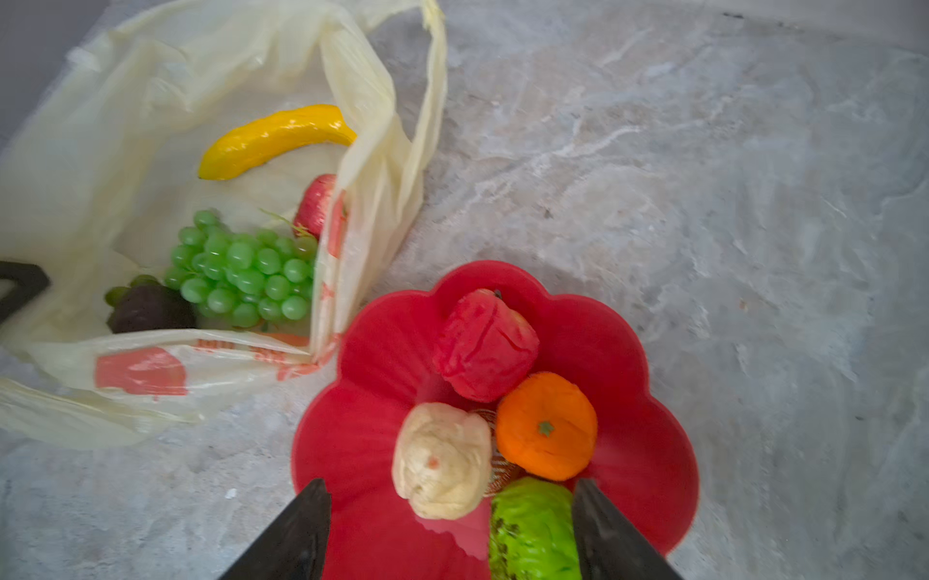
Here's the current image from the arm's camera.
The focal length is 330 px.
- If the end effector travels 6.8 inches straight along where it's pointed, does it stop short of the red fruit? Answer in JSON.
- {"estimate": false}
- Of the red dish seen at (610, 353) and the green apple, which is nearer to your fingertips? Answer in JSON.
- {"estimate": "green apple"}
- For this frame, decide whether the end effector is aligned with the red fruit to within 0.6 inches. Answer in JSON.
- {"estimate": false}
